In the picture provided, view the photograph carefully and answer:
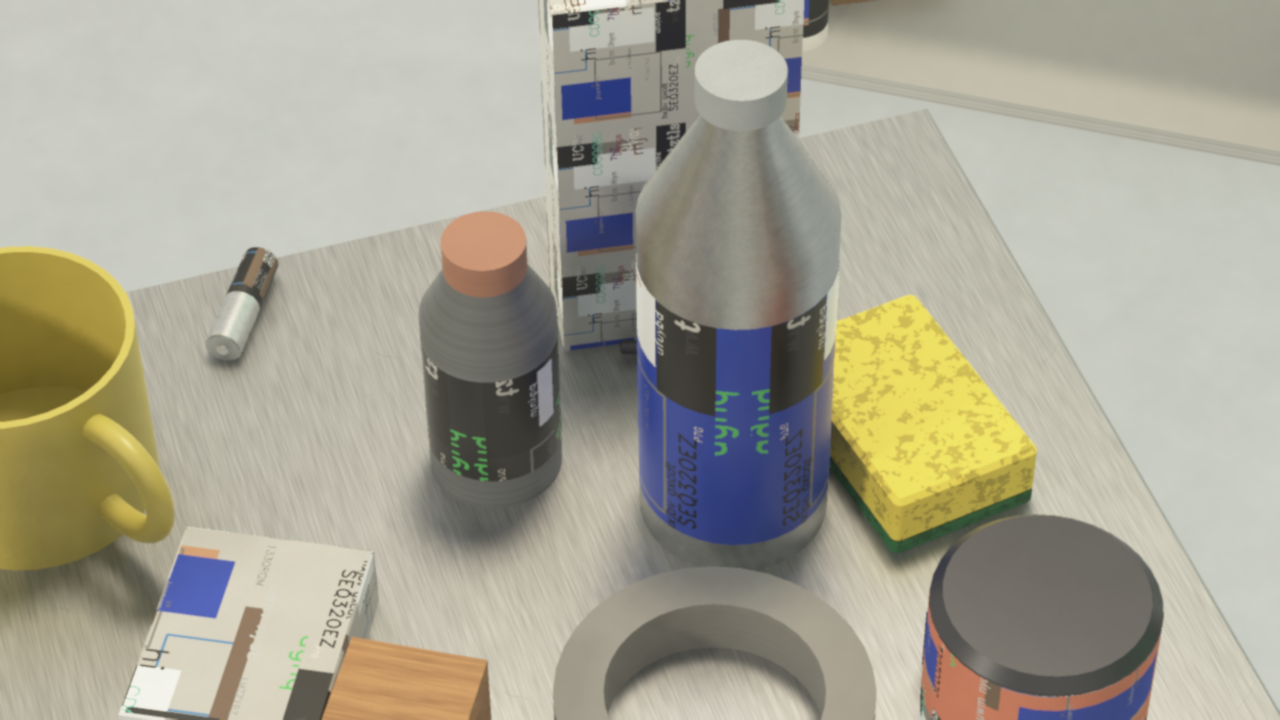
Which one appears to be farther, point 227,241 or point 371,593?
point 227,241

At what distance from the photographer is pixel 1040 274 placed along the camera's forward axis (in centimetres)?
262.8

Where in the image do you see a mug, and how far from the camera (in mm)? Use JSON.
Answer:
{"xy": [84, 442], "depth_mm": 1142}

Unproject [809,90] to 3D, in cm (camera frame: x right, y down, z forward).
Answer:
(14.6, -23.2, 278.7)

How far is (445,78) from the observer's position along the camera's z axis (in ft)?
9.193

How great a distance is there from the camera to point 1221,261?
263.7 cm

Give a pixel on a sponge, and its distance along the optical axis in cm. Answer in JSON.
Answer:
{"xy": [920, 429], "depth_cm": 118.1}

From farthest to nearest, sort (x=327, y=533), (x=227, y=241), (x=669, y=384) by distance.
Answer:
(x=227, y=241) > (x=327, y=533) > (x=669, y=384)

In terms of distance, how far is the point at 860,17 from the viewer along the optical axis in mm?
2829

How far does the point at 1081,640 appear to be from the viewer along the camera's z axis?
3.307 feet

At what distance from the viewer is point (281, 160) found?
8.960 feet

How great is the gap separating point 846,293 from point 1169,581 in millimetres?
184

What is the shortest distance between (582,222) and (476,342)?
8.7 centimetres

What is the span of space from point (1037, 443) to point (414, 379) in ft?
0.782

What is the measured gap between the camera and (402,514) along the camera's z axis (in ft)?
3.913

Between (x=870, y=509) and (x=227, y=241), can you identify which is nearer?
(x=870, y=509)

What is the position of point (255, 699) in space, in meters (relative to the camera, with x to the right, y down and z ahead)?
(-0.130, 0.115, 1.097)

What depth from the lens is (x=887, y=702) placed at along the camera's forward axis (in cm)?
113.0

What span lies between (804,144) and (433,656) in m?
0.338
